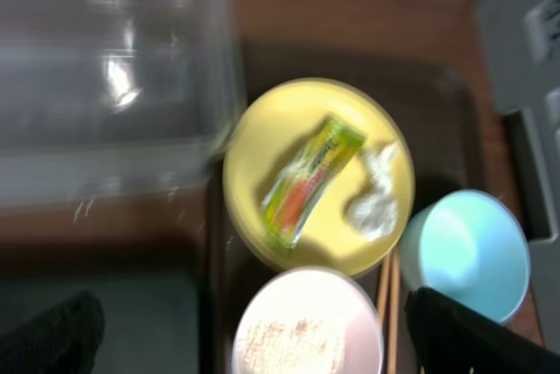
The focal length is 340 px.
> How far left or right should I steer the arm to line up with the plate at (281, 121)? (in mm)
right by 28
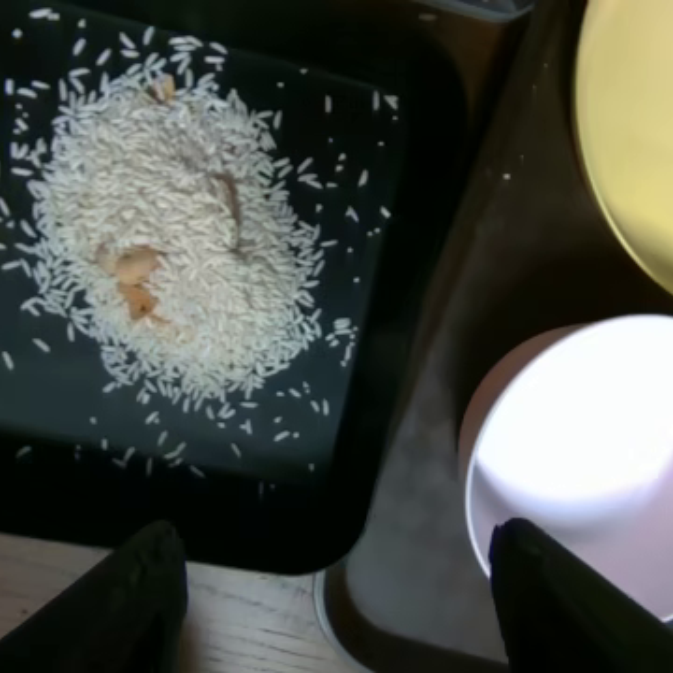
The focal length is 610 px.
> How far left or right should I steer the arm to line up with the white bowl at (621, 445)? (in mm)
right by 125
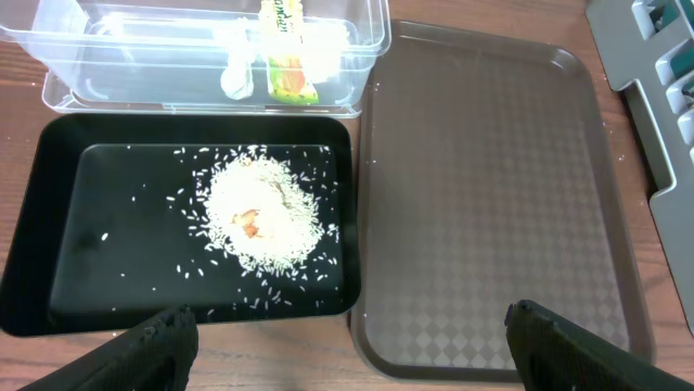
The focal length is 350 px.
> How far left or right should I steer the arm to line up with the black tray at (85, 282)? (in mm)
left by 226
